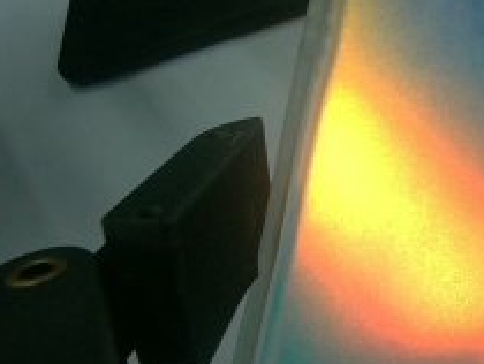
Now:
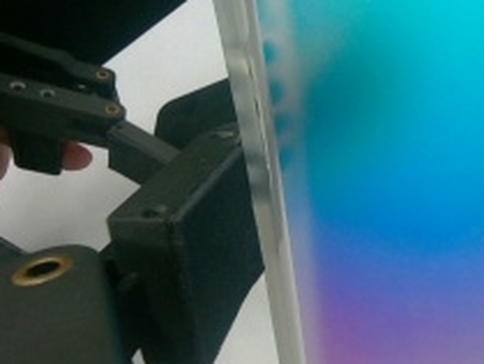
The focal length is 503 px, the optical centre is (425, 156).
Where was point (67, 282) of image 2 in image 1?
on the gripper
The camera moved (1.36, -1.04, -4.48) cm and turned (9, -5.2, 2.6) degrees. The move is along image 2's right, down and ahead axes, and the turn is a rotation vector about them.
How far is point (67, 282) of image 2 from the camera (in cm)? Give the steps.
In image 1: it moves with the camera, so can't triangulate
Depth by eye ≈ 6.5 cm
